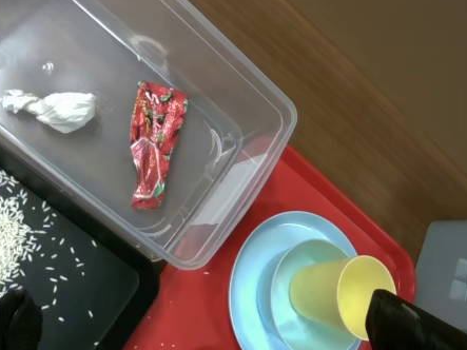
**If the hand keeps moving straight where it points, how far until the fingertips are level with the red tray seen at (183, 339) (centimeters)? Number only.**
16.3

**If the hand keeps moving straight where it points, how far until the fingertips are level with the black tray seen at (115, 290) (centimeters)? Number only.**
17.3

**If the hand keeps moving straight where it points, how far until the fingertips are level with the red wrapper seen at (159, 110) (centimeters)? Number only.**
28.9

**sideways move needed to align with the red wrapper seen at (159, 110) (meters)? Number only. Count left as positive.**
0.047

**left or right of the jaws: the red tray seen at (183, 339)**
left

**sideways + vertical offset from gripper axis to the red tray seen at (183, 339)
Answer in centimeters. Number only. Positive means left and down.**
(1.9, 21.0)

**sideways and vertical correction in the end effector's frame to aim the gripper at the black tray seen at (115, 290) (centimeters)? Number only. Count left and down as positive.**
(8.2, 15.6)

